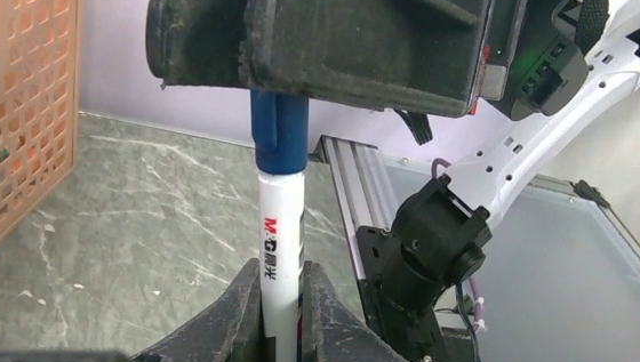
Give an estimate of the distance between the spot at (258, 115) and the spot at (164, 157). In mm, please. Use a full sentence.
The segment joining the spot at (258, 115) and the spot at (164, 157) has a length of 533 mm.

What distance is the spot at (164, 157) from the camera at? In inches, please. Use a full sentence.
The camera is separated from the spot at (164, 157) by 23.5 in.

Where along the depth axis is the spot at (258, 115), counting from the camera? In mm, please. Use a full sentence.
The estimated depth of the spot at (258, 115) from the camera is 94 mm.

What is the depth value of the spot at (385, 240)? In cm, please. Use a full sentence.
From the lens, the spot at (385, 240) is about 60.5 cm away.

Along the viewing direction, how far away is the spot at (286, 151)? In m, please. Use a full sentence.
In this image, the depth of the spot at (286, 151) is roughly 0.098 m.

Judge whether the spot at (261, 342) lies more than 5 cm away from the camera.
Yes.

